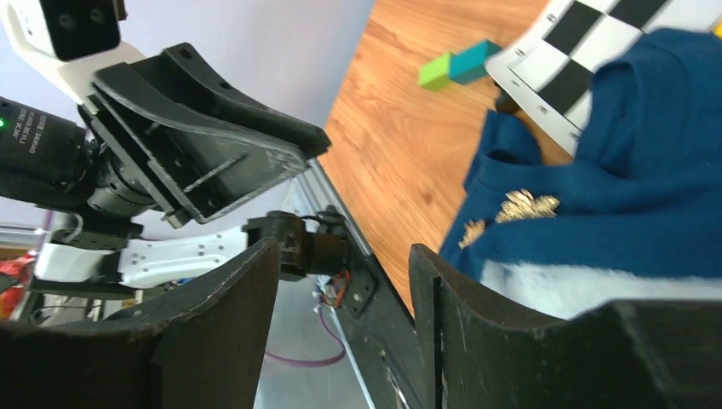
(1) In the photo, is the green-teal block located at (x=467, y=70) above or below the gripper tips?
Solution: In the photo, the green-teal block located at (x=467, y=70) is above the gripper tips.
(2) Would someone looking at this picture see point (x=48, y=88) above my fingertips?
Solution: Yes.
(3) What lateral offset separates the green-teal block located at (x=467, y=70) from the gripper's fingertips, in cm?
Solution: I'd say 12cm right.
